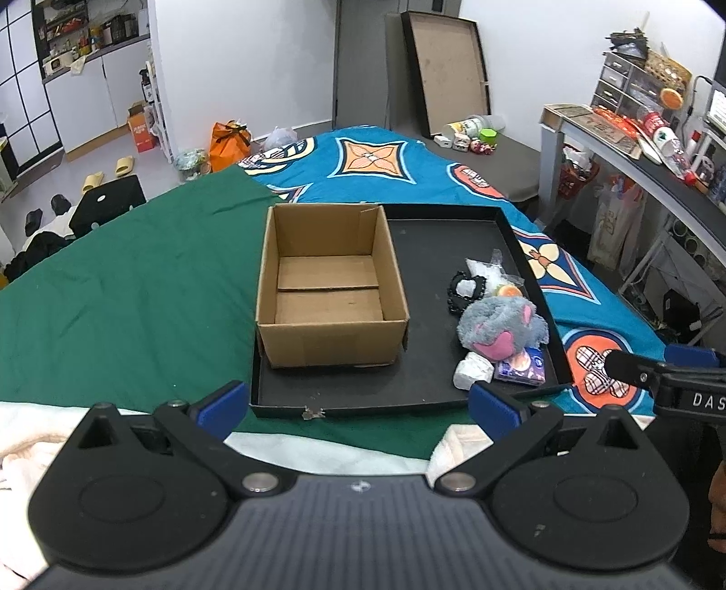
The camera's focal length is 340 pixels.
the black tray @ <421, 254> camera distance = 20.4 in
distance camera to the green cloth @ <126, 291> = 18.1 in
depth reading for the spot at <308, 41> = 51.5 in
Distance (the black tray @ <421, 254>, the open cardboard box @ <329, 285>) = 6.3 in
